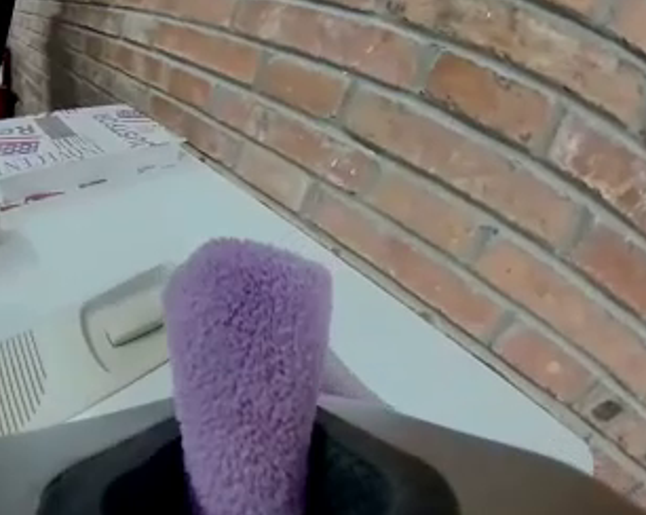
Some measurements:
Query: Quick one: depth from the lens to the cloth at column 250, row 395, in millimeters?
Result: Seen from the camera, the cloth at column 250, row 395 lies at a depth of 65 mm.
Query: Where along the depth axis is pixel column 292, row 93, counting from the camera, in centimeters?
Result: The distance from the camera to pixel column 292, row 93 is 33.5 cm.
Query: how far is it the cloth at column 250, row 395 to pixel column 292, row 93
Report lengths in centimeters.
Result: The cloth at column 250, row 395 and pixel column 292, row 93 are 34.6 cm apart.
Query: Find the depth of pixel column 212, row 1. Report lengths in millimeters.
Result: Pixel column 212, row 1 is at a depth of 332 mm.
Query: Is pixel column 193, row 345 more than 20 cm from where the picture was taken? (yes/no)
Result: No.
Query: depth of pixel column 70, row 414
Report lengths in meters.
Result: Pixel column 70, row 414 sits 0.103 m from the camera.
